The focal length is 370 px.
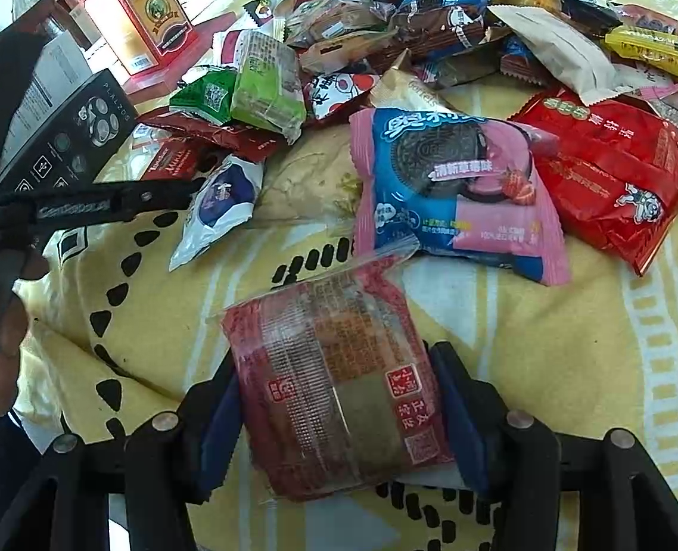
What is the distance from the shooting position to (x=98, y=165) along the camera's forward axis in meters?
0.28

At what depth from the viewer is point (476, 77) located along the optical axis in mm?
177

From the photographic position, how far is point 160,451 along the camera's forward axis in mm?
63

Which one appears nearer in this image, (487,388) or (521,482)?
(521,482)

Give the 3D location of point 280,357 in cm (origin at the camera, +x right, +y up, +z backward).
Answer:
(-1.6, -2.2, -9.7)

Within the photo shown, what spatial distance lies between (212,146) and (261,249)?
101 mm

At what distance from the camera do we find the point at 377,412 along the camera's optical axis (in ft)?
0.30

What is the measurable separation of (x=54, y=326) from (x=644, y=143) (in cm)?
32.9

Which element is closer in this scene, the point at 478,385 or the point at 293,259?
the point at 478,385

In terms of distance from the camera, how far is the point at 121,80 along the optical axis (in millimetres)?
422

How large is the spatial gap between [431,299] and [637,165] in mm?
100

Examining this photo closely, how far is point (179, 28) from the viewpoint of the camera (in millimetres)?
338

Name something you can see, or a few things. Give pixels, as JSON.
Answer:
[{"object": "clear-wrapped cake", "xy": [338, 379]}]

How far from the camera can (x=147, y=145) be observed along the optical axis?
260mm

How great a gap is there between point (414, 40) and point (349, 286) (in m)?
0.13

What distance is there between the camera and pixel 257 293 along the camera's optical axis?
135 millimetres

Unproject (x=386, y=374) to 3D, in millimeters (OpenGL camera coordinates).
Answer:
(12, -26, -93)

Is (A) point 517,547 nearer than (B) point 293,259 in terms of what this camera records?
Yes
